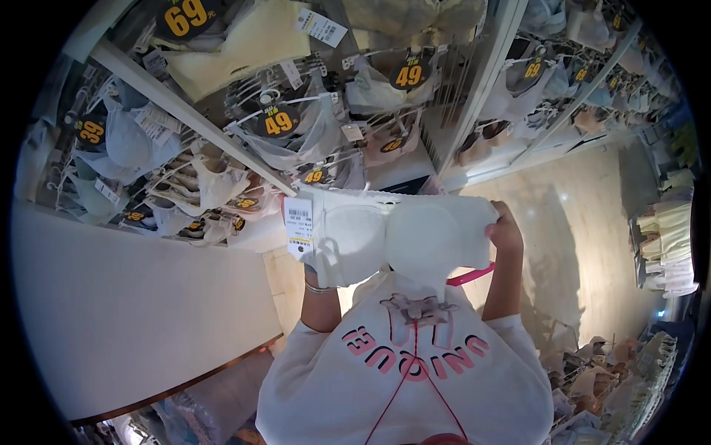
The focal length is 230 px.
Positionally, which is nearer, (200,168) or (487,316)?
(487,316)

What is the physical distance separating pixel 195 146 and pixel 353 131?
43.0cm

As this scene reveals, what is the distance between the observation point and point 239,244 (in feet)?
4.079

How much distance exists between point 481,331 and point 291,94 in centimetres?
70.1

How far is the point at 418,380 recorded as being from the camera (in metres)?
0.214

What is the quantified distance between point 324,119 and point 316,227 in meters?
0.292

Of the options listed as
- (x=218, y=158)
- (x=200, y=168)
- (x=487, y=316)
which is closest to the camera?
(x=487, y=316)

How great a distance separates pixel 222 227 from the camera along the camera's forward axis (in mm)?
895

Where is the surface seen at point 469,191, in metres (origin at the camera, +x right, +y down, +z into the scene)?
(0.762, -0.272, 1.445)

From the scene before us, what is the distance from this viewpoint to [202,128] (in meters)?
0.355

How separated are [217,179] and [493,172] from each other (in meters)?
1.579

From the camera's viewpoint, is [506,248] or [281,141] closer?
[506,248]

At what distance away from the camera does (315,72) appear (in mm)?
436

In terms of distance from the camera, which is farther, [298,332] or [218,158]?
[218,158]

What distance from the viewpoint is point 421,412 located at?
169mm

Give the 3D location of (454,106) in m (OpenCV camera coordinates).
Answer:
(0.343, -0.451, 0.688)

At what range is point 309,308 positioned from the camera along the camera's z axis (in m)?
0.417

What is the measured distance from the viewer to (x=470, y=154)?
838 millimetres

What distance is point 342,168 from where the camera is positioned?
834mm

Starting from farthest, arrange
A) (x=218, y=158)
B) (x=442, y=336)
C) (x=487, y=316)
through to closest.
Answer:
(x=218, y=158) > (x=487, y=316) > (x=442, y=336)

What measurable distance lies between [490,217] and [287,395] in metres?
0.358

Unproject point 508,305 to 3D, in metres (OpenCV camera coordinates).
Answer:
(0.287, 0.146, 0.355)

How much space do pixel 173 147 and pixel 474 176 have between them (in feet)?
5.097
